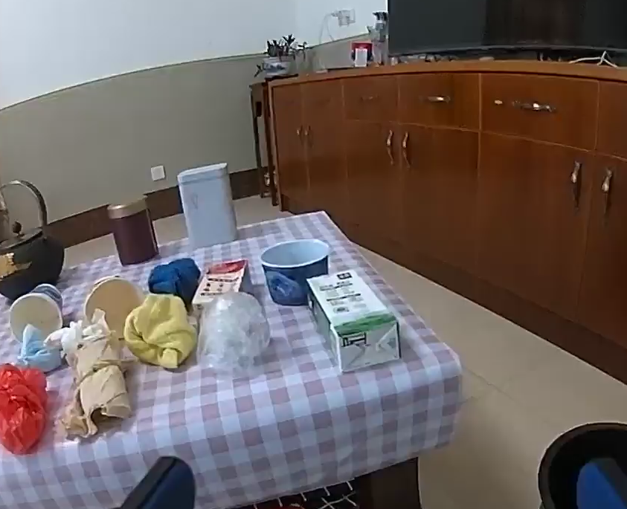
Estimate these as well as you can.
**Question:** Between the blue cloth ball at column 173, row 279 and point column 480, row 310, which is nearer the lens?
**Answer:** The blue cloth ball at column 173, row 279

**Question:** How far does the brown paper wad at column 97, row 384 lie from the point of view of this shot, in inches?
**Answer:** About 14.0in

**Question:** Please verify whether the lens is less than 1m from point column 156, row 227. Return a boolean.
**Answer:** False

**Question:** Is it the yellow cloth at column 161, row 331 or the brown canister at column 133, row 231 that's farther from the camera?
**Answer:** The brown canister

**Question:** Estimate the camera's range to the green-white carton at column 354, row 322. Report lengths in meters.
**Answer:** About 0.373m

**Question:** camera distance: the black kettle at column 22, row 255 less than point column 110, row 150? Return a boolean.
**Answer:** True

